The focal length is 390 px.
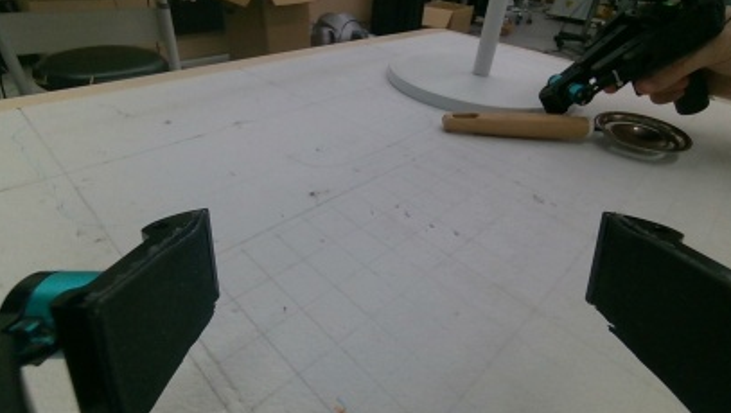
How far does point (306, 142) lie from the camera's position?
0.303 m

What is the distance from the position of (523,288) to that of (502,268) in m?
0.015

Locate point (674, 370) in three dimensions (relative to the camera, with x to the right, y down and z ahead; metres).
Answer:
(0.055, 0.029, 0.069)

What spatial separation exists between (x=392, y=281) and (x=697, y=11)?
0.305 m

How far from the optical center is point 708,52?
0.975 feet

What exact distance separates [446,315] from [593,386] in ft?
0.200

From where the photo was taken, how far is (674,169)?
0.318m

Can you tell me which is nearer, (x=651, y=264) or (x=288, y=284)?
(x=651, y=264)

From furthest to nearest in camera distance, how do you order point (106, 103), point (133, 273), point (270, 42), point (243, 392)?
point (270, 42), point (106, 103), point (243, 392), point (133, 273)

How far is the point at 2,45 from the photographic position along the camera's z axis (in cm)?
130.1

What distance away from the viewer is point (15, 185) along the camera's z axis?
22.8 cm

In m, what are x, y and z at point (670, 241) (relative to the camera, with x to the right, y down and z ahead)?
(0.057, 0.007, 0.073)

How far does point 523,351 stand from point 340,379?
7.7 centimetres

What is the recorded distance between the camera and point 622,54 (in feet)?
1.017

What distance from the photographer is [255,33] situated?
1815mm

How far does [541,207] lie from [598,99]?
0.276 m

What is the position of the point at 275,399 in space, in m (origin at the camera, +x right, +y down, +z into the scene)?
(-0.031, 0.068, 0.136)

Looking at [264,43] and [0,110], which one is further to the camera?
[264,43]

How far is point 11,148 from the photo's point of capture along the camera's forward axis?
264 millimetres

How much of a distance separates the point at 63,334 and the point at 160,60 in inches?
45.94

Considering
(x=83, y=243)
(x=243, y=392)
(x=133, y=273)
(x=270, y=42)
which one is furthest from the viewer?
(x=270, y=42)

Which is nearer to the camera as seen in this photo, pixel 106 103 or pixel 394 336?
pixel 394 336

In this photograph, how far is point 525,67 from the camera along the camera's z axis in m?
0.493
